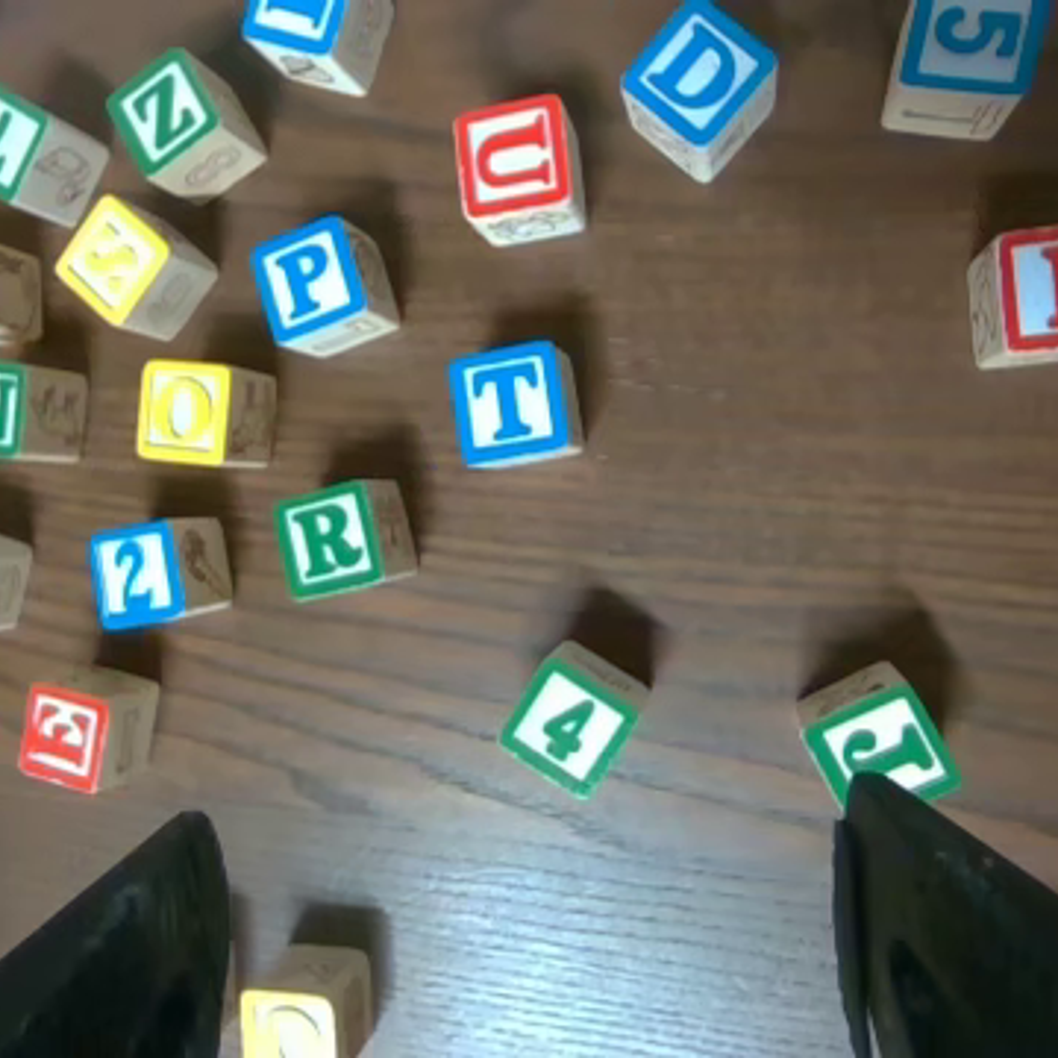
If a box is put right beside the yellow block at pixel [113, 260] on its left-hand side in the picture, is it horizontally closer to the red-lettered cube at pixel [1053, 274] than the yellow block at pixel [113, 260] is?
No
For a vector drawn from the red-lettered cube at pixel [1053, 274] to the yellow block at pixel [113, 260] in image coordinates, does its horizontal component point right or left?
Left
